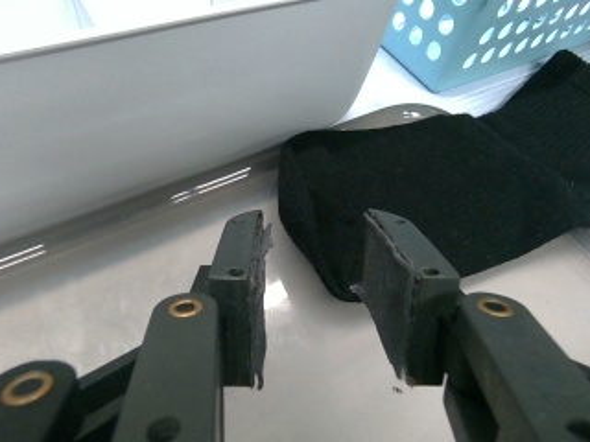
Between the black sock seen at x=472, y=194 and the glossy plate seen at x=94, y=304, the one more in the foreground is the glossy plate.
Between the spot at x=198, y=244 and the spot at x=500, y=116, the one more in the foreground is the spot at x=198, y=244.
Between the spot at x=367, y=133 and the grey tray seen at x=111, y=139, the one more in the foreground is the grey tray seen at x=111, y=139.
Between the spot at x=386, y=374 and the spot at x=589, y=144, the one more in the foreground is the spot at x=386, y=374.
